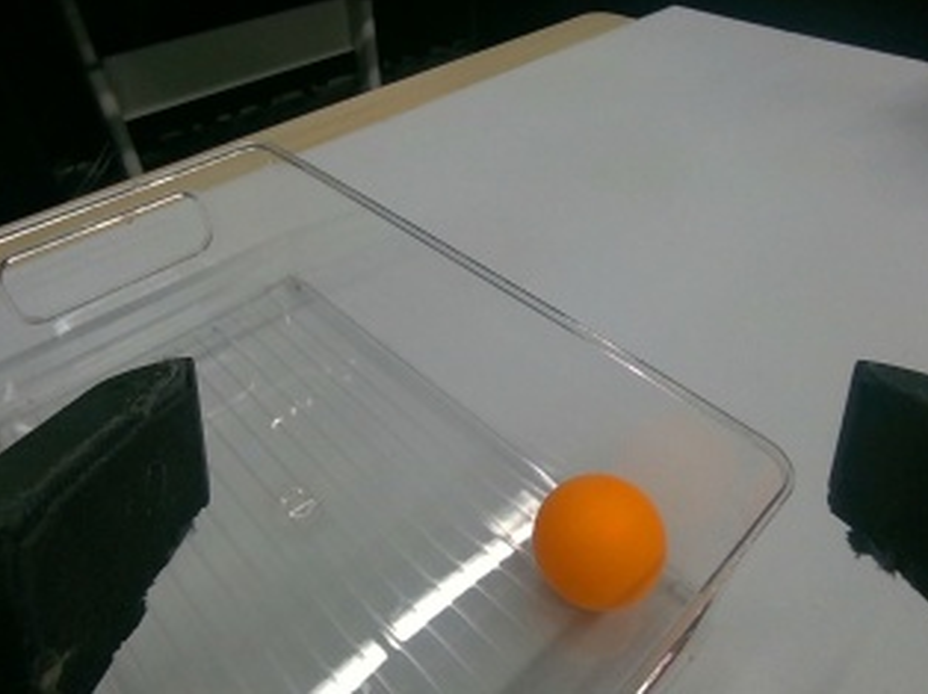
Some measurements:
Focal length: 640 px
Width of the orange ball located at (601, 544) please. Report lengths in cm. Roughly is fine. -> 4 cm.
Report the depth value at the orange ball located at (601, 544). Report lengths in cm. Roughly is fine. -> 19 cm.
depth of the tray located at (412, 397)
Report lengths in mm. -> 282 mm.
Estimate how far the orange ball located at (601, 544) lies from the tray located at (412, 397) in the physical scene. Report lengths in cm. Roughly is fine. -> 12 cm.
